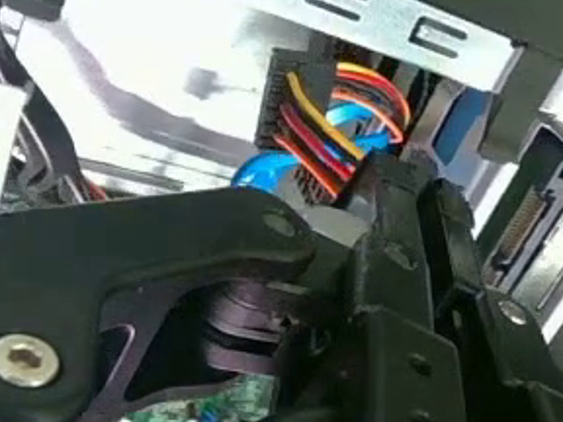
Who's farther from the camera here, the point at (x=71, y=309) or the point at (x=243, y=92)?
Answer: The point at (x=243, y=92) sits farther back.
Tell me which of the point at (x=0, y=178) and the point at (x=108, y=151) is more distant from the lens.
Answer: That's the point at (x=108, y=151).
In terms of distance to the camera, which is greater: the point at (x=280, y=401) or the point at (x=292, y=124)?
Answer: Probably the point at (x=292, y=124).
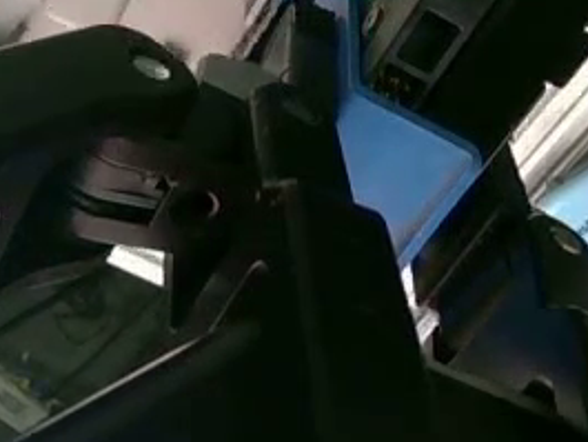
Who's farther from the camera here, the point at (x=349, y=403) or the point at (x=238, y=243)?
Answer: The point at (x=238, y=243) sits farther back.
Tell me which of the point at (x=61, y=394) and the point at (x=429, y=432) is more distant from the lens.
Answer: That's the point at (x=61, y=394).
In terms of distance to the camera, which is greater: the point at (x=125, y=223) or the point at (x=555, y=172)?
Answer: Probably the point at (x=555, y=172).
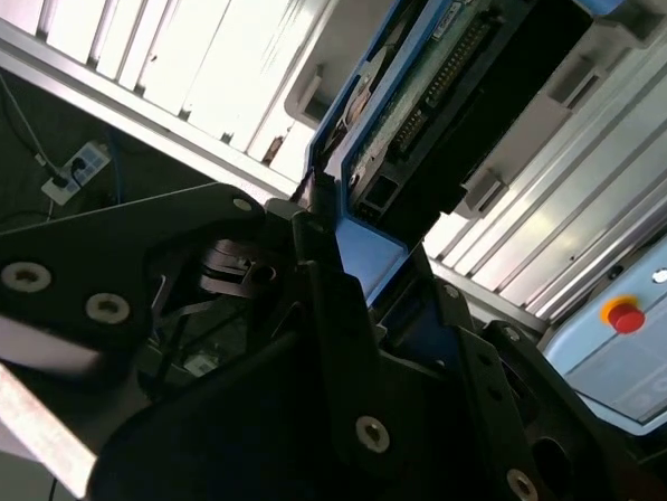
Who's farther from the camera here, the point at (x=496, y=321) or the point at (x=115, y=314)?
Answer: The point at (x=496, y=321) sits farther back.
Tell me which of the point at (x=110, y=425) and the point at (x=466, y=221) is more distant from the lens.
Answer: That's the point at (x=466, y=221).
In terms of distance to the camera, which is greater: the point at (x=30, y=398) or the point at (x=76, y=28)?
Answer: Probably the point at (x=76, y=28).
